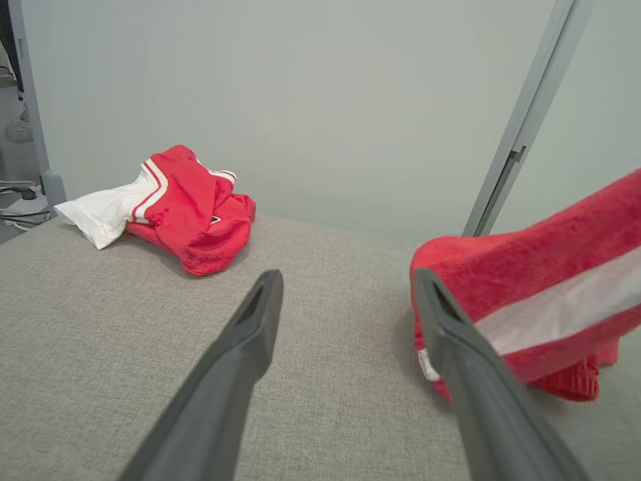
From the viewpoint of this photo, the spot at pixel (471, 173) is 66.4 centimetres away.
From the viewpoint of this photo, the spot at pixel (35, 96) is 68.2 centimetres away.
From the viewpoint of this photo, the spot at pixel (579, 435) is 21.4 centimetres away.
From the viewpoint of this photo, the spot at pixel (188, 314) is 26.9 centimetres away.
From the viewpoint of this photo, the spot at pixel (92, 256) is 32.4 centimetres away.
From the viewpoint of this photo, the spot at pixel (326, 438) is 19.8 centimetres away.
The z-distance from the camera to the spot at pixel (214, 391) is 6.7 centimetres.
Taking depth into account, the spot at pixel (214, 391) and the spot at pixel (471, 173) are 70.6 centimetres apart.
